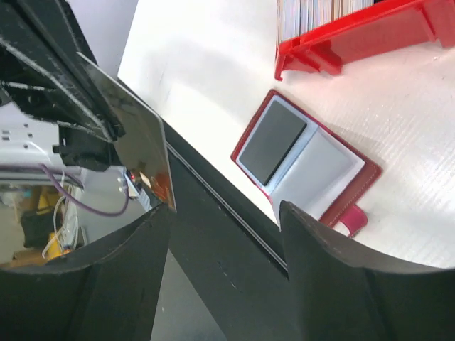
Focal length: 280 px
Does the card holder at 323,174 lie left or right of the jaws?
right
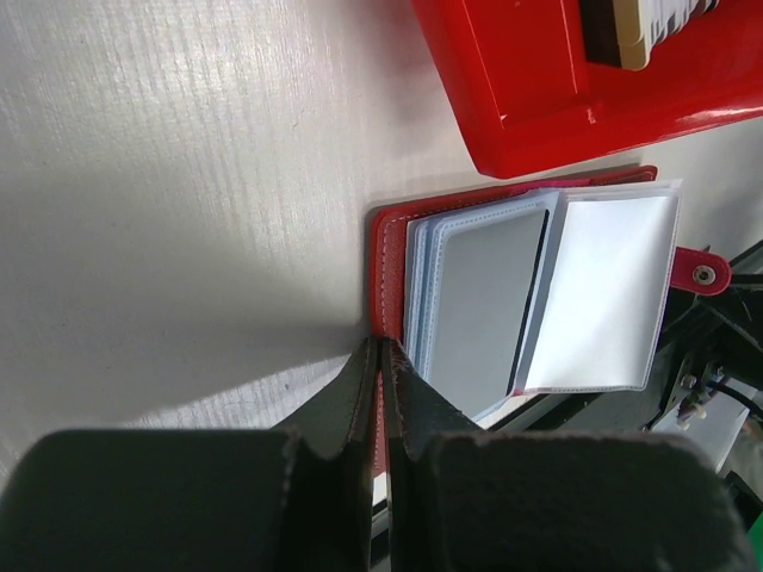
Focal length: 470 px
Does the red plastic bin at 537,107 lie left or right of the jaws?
right
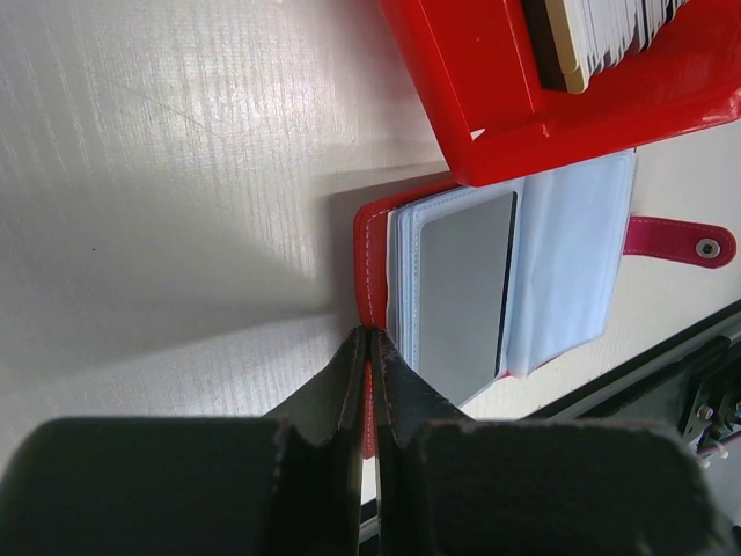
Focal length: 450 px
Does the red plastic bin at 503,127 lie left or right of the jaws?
right
